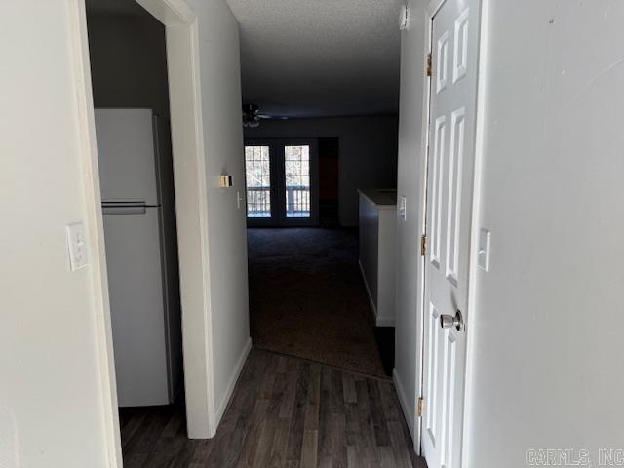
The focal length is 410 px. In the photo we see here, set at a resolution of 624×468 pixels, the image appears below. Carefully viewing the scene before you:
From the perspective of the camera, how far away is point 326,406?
2518mm

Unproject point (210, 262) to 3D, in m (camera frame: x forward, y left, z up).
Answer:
(2.20, 0.55, -0.15)

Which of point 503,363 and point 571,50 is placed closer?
point 571,50

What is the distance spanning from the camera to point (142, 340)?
2.43 m

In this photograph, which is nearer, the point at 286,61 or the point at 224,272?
the point at 224,272

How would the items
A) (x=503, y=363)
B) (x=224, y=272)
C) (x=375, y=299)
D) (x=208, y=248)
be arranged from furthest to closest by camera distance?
1. (x=375, y=299)
2. (x=224, y=272)
3. (x=208, y=248)
4. (x=503, y=363)

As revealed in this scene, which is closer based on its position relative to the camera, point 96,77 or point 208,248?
point 208,248

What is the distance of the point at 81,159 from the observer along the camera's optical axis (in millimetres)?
1053

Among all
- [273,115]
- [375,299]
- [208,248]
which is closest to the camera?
[208,248]

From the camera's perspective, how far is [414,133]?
6.93 feet

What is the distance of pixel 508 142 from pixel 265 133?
8845 millimetres

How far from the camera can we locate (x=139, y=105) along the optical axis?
109 inches

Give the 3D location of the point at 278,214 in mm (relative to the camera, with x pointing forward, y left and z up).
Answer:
(9797, 804, 478)

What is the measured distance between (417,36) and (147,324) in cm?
216

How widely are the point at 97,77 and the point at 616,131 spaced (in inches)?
117

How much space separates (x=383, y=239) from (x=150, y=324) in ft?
7.05

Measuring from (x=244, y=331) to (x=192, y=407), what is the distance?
3.27 feet

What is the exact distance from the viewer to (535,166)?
90 cm

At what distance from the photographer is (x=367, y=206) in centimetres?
491

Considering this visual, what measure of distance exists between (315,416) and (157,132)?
1878mm

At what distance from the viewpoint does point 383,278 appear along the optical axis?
3750 millimetres

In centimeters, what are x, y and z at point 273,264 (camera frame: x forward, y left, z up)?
(622, 58, -47)

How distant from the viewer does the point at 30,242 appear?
2.88 feet
